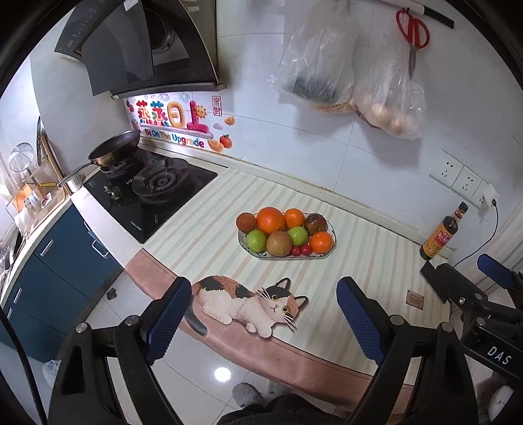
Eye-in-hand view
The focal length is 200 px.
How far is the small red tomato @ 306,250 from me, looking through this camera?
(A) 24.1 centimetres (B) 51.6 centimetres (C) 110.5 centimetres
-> B
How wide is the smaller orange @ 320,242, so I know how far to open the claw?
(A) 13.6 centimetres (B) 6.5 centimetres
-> B
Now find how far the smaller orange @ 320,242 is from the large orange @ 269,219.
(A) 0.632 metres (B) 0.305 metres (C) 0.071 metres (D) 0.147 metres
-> D
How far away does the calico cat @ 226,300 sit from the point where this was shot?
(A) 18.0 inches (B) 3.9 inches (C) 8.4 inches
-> A
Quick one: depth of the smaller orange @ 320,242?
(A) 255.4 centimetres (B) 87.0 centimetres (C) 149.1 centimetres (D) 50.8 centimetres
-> D
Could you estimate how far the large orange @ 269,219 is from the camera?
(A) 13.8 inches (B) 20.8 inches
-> B
